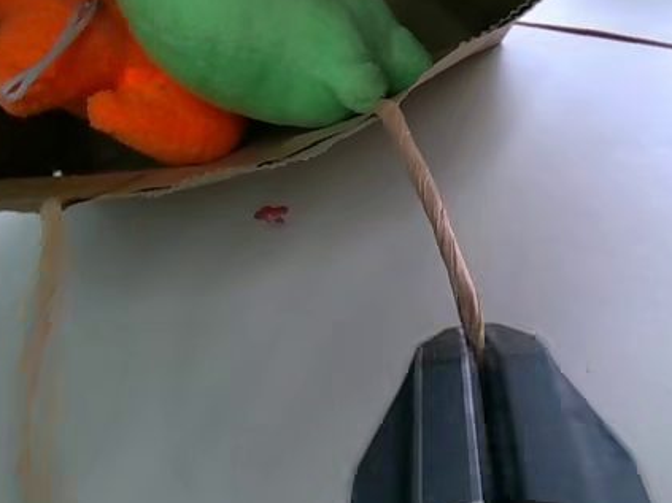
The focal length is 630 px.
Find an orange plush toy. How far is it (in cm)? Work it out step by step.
Location: (64, 51)
Opposite edges: (22, 116), (123, 20)
Size in pixels = sqrt((123 - 22)**2 + (116 - 20)**2) = 139 px
Actual size ~ 3.9 cm
Distance from the camera = focal length * actual size / size in pixels = 630 * 3.9 / 139 = 17.7 cm
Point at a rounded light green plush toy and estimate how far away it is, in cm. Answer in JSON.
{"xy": [280, 38], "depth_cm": 17.1}
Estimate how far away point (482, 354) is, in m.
0.083
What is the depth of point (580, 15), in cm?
25.8
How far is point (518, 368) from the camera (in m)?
0.078
